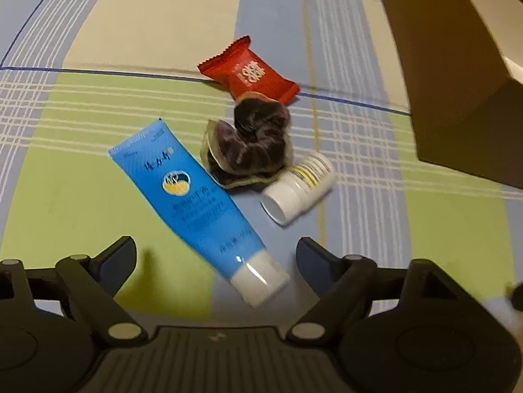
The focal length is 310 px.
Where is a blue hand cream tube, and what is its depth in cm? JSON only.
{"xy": [184, 196], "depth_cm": 19.3}
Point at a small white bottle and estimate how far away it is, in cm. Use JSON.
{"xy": [305, 182], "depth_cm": 18.4}
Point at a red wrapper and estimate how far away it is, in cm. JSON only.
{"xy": [238, 67], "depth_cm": 22.2}
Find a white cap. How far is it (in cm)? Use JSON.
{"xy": [261, 277], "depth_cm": 16.6}
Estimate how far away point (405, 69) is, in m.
0.264
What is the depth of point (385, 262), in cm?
19.2
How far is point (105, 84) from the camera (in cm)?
23.3
